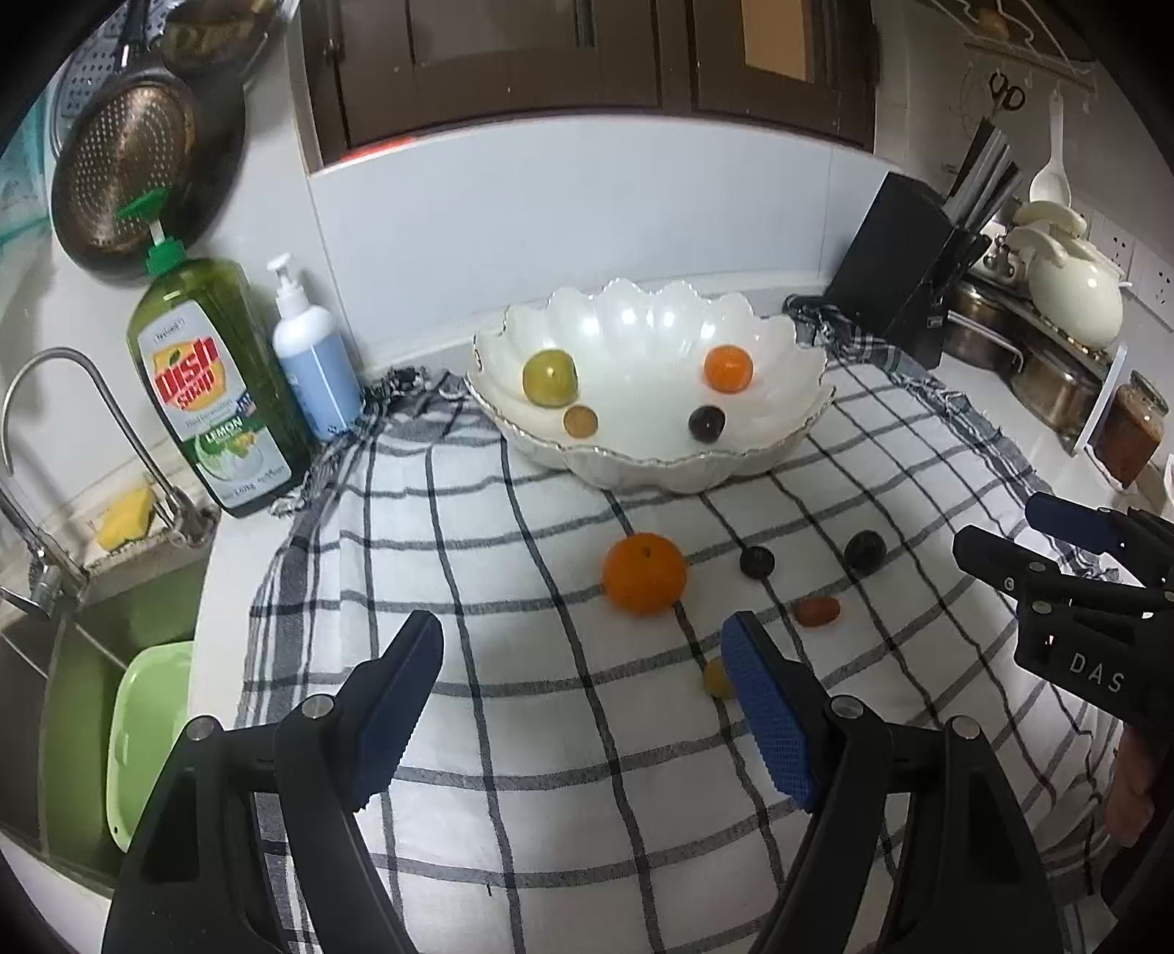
width of the big orange @ (x=644, y=573) in scene = 47 mm
the big orange @ (x=644, y=573) distance from viewpoint = 233 mm
